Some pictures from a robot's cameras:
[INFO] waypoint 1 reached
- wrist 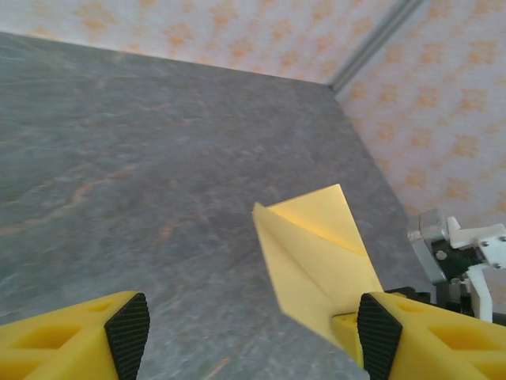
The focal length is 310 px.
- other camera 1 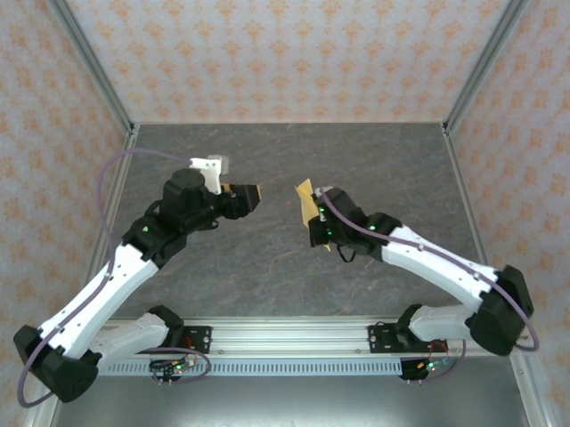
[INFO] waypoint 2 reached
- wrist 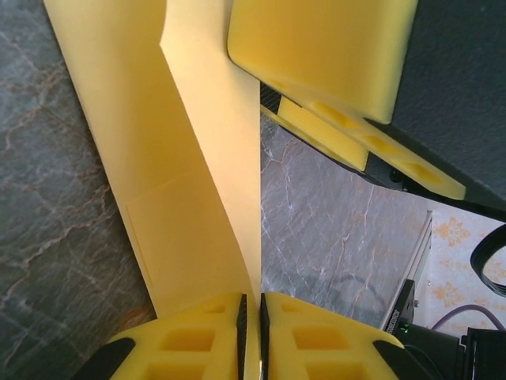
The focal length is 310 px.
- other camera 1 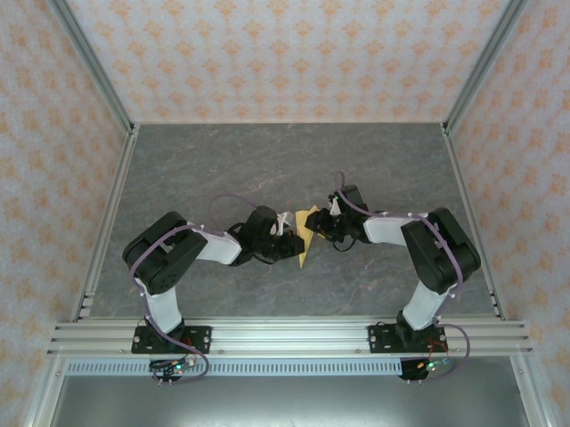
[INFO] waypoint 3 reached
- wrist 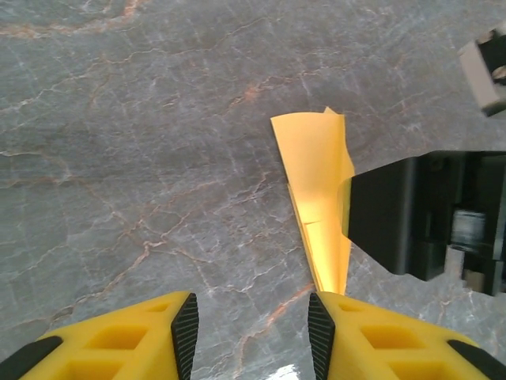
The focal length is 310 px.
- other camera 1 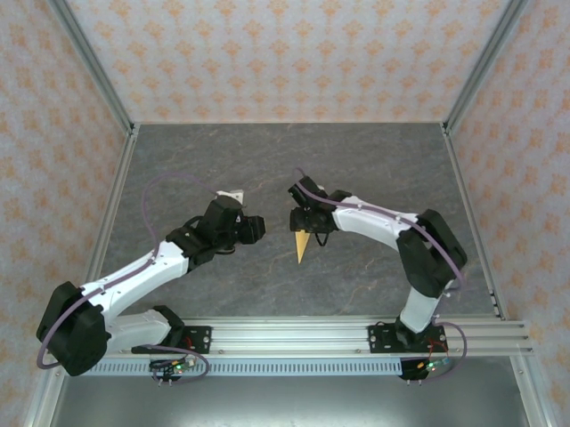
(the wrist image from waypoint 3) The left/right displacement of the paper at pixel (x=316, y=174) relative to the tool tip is 5.6 cm to the right.
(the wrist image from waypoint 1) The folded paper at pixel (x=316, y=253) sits 25.5 cm from the camera.
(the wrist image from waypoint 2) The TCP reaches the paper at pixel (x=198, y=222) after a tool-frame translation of 1.4 cm to the left, 3.2 cm up and 0.5 cm back.
